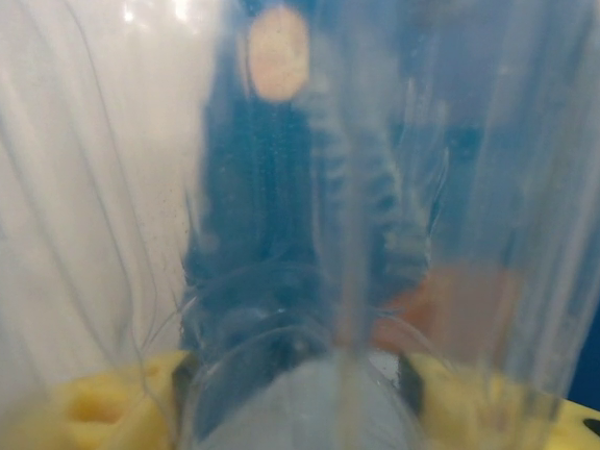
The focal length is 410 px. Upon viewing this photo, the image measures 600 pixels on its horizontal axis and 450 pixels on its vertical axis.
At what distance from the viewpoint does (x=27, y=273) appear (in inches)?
10.07

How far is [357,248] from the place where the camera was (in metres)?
0.307

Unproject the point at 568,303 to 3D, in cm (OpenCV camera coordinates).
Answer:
(22.7, 6.7, 34.9)

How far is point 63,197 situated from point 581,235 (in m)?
0.390

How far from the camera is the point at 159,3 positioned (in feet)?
0.775

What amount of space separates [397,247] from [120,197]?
204 millimetres

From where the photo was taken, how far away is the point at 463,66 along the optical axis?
297 millimetres

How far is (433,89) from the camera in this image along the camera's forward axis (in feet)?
0.973

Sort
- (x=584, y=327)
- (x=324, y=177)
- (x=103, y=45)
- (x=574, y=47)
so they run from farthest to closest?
(x=584, y=327)
(x=574, y=47)
(x=324, y=177)
(x=103, y=45)

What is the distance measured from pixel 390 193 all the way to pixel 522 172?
11.7cm

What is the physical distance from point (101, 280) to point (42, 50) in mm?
146

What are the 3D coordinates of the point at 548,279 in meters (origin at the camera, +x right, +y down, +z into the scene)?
(0.214, 0.047, 0.355)

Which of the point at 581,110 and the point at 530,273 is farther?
the point at 530,273

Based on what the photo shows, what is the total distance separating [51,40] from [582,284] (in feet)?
1.384

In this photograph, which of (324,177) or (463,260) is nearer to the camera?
(324,177)

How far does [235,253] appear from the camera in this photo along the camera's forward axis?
296mm

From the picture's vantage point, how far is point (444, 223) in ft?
1.087

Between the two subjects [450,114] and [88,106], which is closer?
[88,106]

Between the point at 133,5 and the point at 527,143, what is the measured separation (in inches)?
11.75

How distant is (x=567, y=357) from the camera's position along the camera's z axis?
35.0 cm

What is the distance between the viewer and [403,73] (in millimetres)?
289

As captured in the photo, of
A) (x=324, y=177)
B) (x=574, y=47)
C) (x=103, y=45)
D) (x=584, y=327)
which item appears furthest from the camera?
(x=584, y=327)

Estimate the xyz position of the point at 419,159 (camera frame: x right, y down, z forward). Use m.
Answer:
(0.089, -0.049, 0.309)
